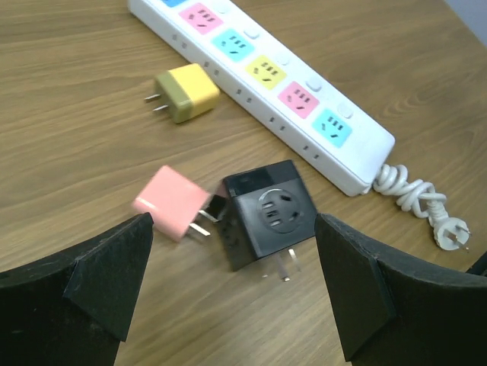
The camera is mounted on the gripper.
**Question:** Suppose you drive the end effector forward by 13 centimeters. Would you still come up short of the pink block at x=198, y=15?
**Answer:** Yep.

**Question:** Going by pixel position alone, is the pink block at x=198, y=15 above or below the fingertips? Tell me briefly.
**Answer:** In the shot, the pink block at x=198, y=15 is above the fingertips.

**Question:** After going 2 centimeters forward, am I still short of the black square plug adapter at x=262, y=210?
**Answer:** Yep.

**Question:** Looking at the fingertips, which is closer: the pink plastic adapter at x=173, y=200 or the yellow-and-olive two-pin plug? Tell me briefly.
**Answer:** My pick is the pink plastic adapter.

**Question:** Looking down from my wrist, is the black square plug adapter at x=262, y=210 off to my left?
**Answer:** Nope.

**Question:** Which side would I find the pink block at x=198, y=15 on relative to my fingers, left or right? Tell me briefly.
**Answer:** That's left.

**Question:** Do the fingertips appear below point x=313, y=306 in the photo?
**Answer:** Nope.

